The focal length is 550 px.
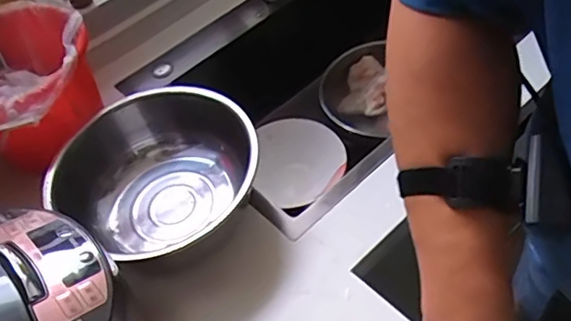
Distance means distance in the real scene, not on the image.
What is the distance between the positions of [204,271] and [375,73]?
594 millimetres

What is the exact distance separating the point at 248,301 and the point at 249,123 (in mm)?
229

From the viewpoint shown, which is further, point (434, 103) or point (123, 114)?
point (123, 114)

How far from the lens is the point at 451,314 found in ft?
1.245

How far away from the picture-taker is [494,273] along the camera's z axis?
0.376m

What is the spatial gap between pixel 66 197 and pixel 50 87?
0.464 feet

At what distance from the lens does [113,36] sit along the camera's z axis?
3.269ft

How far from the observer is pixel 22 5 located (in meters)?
0.822

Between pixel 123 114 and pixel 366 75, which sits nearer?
pixel 123 114

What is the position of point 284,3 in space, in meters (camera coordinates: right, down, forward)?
(-0.002, -0.297, 1.034)

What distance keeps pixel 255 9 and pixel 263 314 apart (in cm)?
64.9

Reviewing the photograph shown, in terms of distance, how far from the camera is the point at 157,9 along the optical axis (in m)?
1.026

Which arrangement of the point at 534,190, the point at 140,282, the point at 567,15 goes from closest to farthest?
the point at 567,15 < the point at 534,190 < the point at 140,282

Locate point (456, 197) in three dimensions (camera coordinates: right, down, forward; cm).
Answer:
(11.9, 2.6, 38.1)

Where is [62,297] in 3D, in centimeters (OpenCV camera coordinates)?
(-18.3, 11.2, 45.0)

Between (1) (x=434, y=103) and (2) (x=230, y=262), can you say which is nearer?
(1) (x=434, y=103)

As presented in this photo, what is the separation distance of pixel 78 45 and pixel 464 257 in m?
0.595

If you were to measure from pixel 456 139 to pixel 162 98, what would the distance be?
490 millimetres

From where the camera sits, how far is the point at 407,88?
0.401m

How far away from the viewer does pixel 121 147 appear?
0.769m

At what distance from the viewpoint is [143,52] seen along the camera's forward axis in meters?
1.059

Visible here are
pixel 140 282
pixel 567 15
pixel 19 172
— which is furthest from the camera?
pixel 19 172

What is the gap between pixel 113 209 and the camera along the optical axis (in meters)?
0.753
